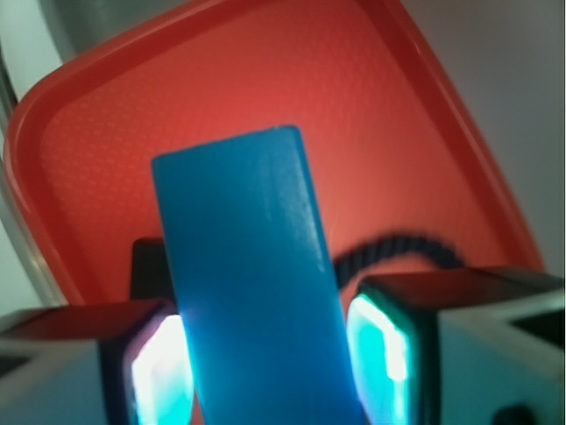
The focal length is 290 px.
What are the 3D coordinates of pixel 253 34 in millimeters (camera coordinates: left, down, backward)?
(11, -132, -206)

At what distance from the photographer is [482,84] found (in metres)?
0.208

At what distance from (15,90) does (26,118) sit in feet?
0.100

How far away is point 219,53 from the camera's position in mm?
204

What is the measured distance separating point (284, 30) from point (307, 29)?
1.7cm

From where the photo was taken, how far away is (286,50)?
20.6 centimetres

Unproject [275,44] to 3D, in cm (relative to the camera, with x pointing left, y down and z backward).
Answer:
(-0.5, -12.4, -20.6)

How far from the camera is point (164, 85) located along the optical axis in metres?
0.201

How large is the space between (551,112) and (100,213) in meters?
0.355

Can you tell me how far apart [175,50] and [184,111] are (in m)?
0.047

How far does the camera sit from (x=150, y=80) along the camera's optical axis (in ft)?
0.658

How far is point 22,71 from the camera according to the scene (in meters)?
0.196

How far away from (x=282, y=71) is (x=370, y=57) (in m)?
0.067

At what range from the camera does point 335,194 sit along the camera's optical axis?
0.661 ft

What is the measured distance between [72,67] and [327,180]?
0.638 ft

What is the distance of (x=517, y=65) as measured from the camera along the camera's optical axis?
210mm

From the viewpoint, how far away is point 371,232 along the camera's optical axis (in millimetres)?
201

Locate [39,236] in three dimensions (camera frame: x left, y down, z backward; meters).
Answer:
(0.151, 0.013, -0.183)
